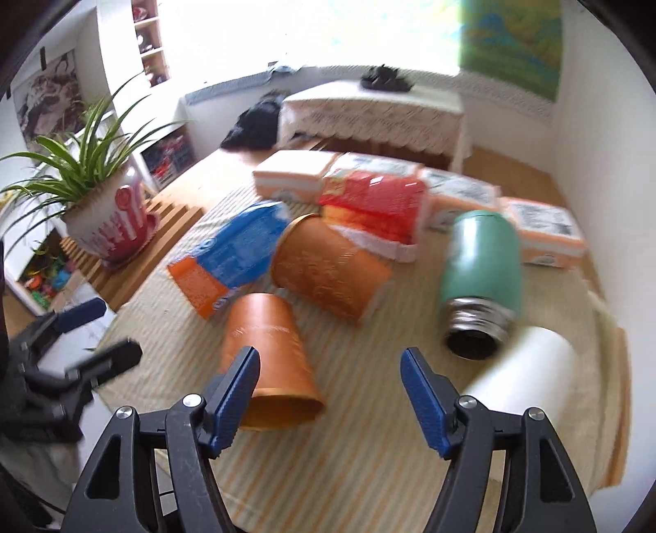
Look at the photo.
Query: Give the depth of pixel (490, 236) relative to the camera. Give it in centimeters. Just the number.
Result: 18
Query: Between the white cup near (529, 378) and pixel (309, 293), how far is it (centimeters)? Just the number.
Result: 17
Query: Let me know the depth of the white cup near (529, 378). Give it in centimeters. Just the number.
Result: 11
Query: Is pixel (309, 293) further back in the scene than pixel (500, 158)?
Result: No.
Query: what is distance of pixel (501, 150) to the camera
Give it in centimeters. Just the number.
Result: 113
